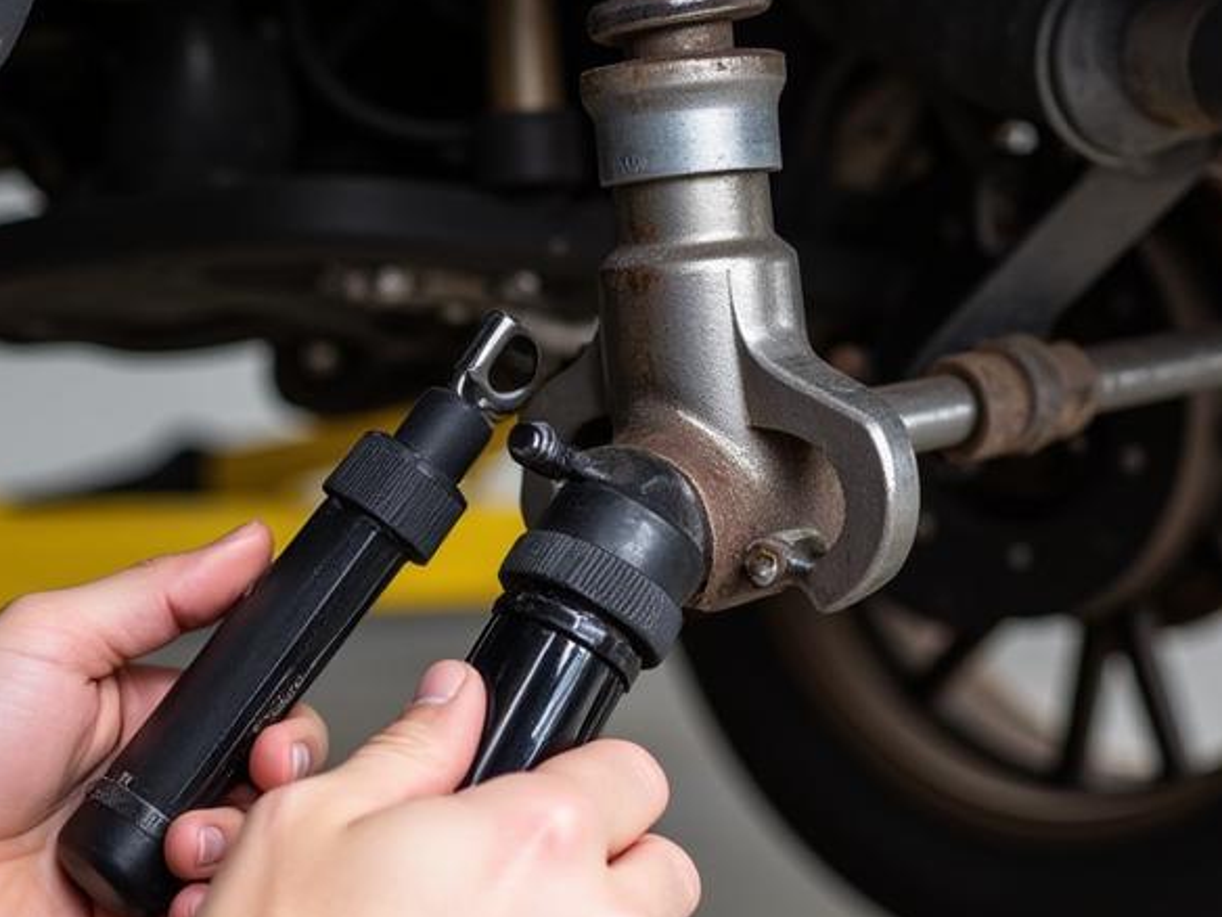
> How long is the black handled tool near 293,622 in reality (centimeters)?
16.0
